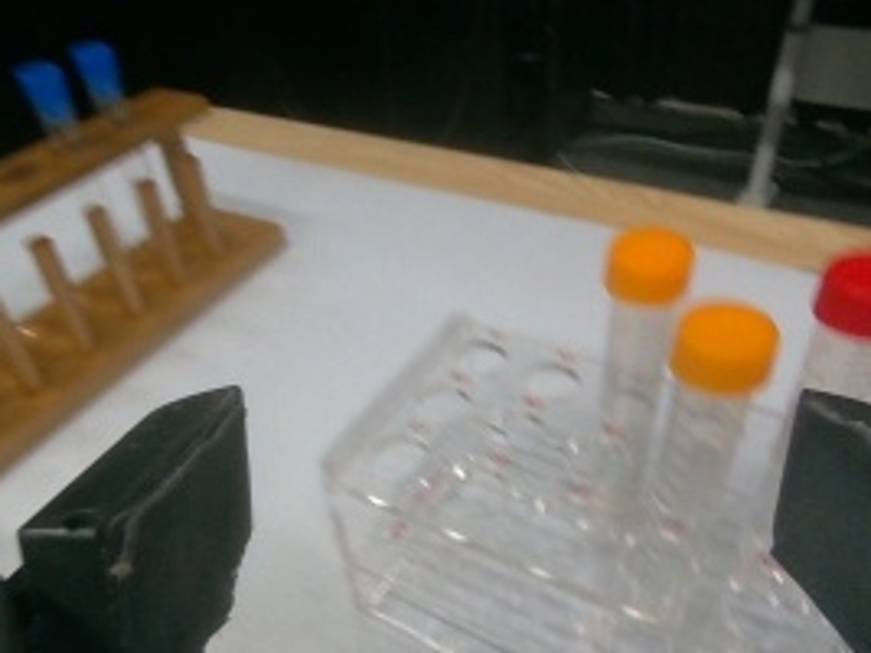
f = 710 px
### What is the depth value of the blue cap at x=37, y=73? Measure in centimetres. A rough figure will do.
Estimated at 30 centimetres.

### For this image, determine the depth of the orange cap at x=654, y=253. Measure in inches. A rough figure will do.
I'd estimate 7 inches.

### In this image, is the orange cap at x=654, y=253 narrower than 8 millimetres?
Nope

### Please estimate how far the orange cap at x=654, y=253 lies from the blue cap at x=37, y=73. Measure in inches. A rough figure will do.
About 11 inches apart.

